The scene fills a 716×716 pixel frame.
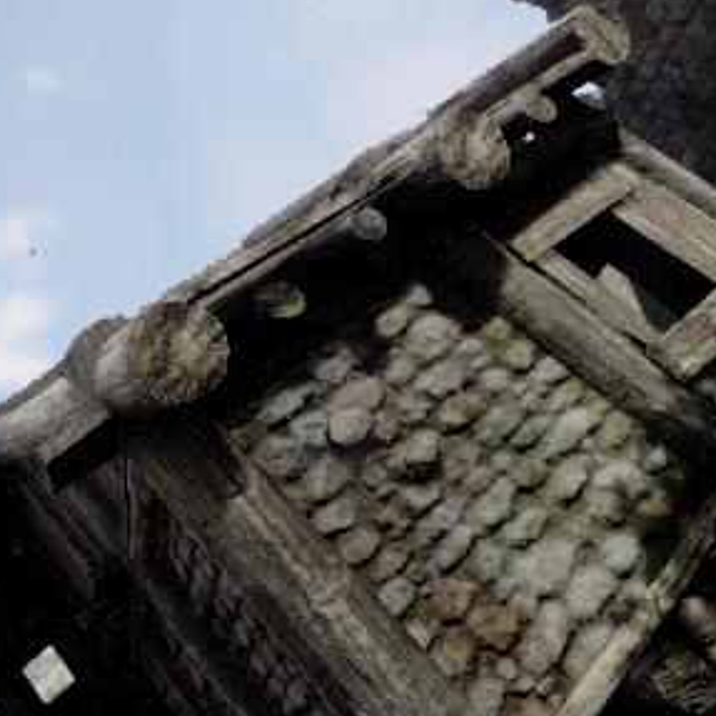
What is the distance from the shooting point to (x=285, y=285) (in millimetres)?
5046

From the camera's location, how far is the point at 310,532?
4.39 metres

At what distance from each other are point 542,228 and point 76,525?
5.53m

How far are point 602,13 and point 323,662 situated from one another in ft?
18.4

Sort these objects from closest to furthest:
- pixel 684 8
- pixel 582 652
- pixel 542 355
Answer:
pixel 582 652
pixel 542 355
pixel 684 8

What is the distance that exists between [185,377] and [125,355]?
0.33 m

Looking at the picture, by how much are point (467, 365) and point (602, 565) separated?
1.46 meters

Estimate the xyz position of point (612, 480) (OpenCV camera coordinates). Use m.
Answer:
(1.46, 0.74, 5.15)

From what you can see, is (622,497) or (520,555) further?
(622,497)

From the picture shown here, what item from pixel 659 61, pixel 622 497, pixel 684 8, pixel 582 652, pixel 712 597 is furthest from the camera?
pixel 659 61

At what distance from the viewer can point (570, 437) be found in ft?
17.3

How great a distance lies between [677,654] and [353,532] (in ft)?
5.44

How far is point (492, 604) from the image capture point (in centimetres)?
448

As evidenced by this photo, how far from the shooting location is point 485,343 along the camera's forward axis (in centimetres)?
560

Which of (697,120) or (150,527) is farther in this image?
(697,120)

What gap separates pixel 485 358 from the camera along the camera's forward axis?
5531 millimetres

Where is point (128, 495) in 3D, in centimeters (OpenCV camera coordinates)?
(-174, 104, 576)

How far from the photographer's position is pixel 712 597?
478 cm

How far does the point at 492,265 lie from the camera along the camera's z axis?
5800mm

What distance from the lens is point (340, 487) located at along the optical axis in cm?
472

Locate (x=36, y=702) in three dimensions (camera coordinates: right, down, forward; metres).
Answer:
(-5.95, 6.38, 13.72)

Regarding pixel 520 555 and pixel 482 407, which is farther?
pixel 482 407

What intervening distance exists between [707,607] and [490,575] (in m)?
1.14
